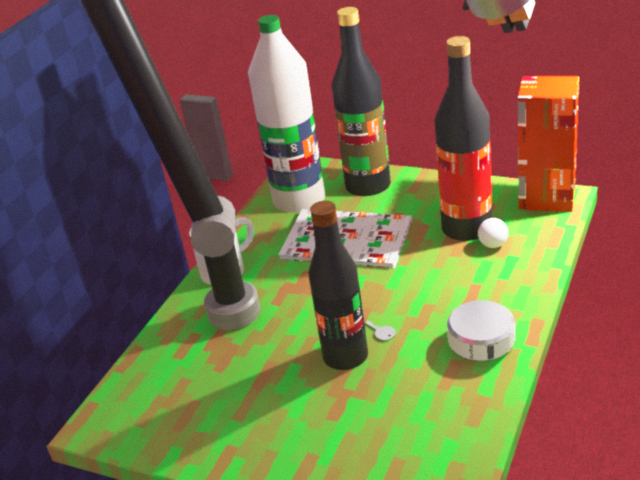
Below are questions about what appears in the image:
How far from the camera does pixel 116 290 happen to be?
173.5 centimetres

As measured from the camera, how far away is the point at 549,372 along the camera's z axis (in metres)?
2.283

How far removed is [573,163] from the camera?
1.354 metres

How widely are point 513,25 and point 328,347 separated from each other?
45.1cm

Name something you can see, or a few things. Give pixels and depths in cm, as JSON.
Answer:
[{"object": "key", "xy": [383, 332], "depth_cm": 123.5}]

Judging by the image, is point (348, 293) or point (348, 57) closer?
point (348, 293)

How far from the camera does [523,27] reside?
1.077m

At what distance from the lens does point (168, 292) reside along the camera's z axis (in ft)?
6.239

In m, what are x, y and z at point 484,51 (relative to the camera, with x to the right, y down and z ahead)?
(0.666, -0.763, 3.775)

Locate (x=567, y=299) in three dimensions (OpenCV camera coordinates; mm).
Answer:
(661, 159, 2491)

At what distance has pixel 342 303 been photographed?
1128mm

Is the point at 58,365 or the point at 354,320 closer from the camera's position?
the point at 354,320

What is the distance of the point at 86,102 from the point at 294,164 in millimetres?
397

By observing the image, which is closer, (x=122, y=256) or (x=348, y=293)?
(x=348, y=293)

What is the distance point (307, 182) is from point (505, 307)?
1.364 feet

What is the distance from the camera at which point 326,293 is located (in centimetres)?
112.0

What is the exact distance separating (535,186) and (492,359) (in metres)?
0.340

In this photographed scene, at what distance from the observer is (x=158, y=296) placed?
1869 millimetres
